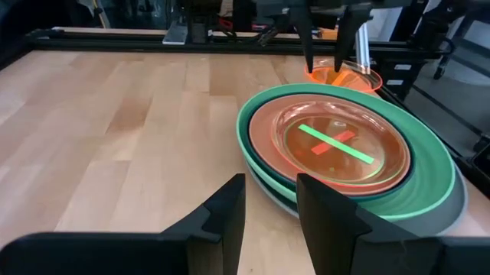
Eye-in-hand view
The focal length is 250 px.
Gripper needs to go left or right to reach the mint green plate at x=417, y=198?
right
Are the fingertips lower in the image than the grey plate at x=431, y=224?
no
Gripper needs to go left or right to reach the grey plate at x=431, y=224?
right
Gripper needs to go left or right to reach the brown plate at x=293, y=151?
right
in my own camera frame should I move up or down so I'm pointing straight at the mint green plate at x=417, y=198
down
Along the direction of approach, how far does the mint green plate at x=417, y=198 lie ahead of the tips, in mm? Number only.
129
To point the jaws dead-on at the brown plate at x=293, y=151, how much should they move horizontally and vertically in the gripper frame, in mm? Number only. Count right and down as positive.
[44, 58]
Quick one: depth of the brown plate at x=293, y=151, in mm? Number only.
296
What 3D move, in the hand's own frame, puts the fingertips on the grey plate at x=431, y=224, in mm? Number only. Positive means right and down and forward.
[175, 108, 107]
